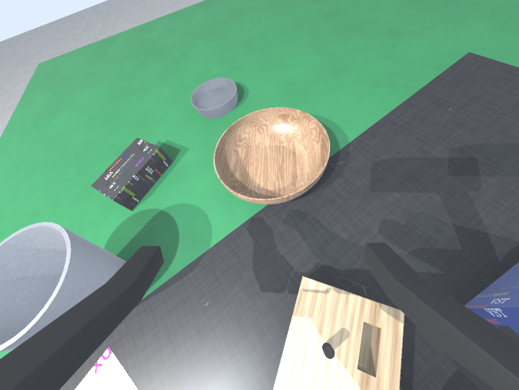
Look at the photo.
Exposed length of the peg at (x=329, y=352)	0.6 in
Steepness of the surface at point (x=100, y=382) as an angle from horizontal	0°
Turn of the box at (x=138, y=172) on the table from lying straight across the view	60°
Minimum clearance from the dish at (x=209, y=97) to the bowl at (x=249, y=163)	2.4 in
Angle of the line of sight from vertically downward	31°
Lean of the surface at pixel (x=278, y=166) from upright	90°
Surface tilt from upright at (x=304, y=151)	63°
